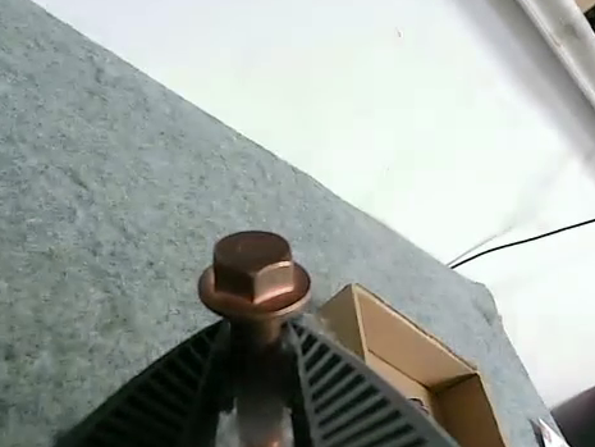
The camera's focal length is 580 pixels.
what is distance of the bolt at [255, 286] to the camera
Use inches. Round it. Approximately 4 in.
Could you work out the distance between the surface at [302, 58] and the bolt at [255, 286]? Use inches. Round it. About 16 in.
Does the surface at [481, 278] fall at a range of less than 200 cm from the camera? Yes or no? yes
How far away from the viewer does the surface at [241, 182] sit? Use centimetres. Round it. 45 cm, roughly.
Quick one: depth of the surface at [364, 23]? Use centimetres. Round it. It's roughly 47 cm from the lens.
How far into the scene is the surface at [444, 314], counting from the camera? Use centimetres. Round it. It's roughly 61 cm from the lens.
